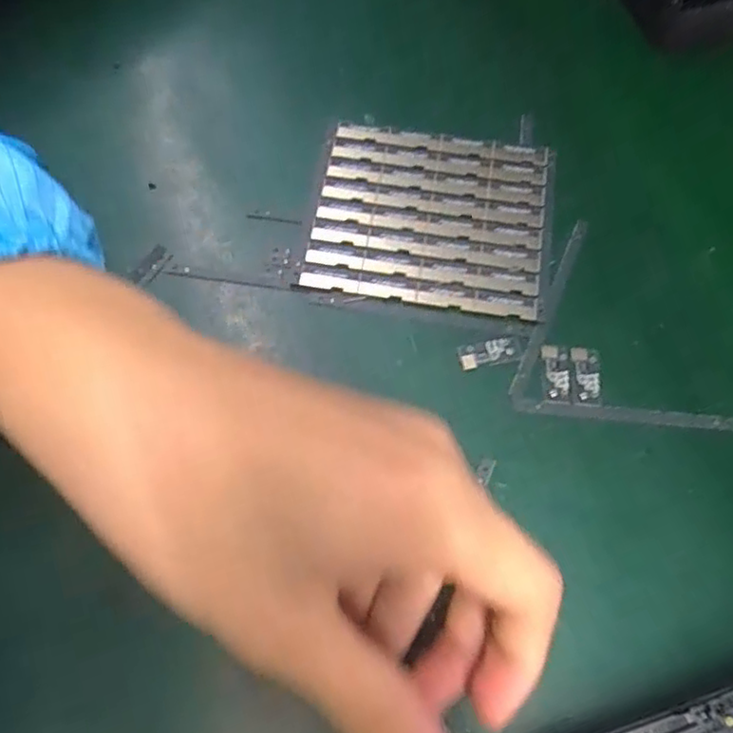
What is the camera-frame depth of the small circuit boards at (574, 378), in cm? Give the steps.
Edge pixels: (541, 374), (600, 374)
Actual size parallel to the image plane ≈ 2.4 cm
Apparent size = 600 - 541 = 59 px
Focal length ≈ 670 px
Depth = focal length × actual size / apparent size = 670 × 2.4 / 59 = 27.3 cm
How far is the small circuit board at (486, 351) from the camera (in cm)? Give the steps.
Edge pixels: (458, 359), (523, 346)
Actual size parallel to the image plane ≈ 2.7 cm
Apparent size = √((523 - 458)² + (359 - 346)²) = 66 px
Depth = focal length × actual size / apparent size = 670 × 2.7 / 66 = 27.4 cm
